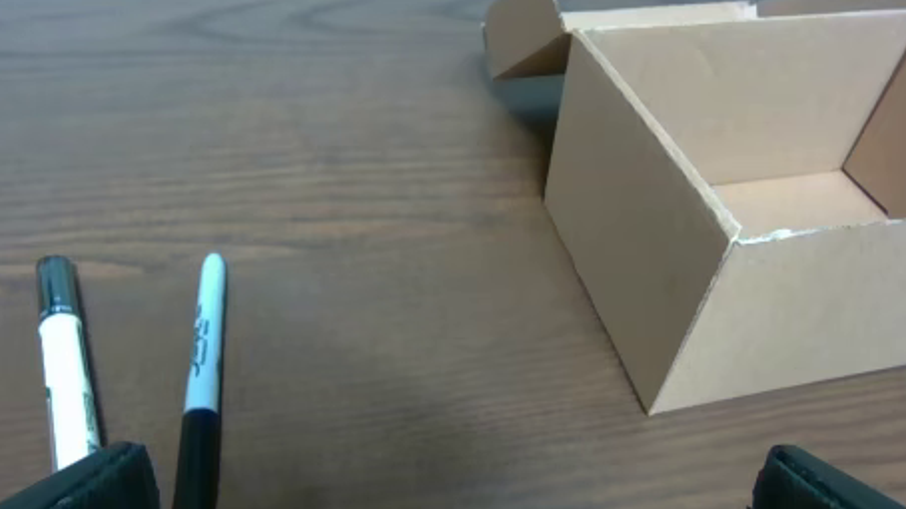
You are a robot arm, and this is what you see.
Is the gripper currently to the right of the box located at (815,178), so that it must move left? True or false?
False
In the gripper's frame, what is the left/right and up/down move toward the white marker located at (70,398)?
Left by 14.0 cm, down by 8.2 cm
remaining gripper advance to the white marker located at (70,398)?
11.9 cm
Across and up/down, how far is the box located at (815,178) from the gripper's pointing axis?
Right by 21.6 cm, down by 5.7 cm
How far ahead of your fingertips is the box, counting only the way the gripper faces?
29.0 cm
